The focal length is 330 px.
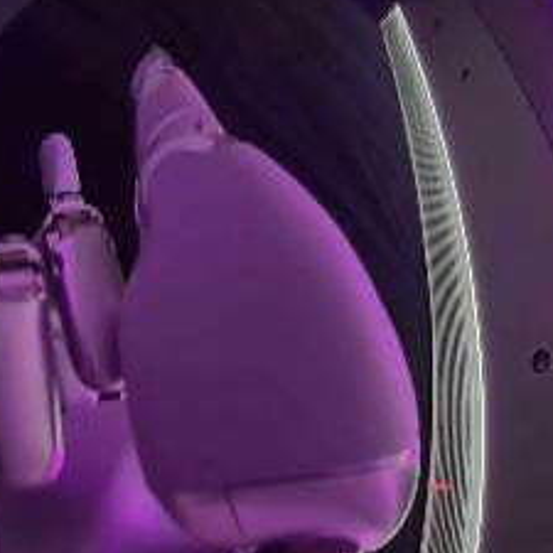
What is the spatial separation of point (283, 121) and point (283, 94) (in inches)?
4.39

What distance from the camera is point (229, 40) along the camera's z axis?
1048 mm

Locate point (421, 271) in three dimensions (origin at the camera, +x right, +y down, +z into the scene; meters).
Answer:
(0.697, 0.001, 1.582)

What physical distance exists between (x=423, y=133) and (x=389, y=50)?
2.492ft

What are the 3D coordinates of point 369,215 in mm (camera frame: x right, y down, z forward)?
(385, -186, 1363)

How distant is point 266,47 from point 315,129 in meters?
0.317

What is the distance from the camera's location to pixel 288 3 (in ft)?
4.665

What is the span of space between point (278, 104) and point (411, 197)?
918 millimetres

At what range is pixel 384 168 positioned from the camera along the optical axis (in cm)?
157.0

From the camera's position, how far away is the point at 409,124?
1942 millimetres

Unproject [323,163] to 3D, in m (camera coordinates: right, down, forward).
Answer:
(0.182, -0.324, 1.223)

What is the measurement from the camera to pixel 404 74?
6.849 ft

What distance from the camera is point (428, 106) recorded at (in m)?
1.888

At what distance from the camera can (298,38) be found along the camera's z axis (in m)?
1.373

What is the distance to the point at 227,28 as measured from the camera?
1.056m

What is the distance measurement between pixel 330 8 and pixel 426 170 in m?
0.922

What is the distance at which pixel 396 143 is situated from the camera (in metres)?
1.775
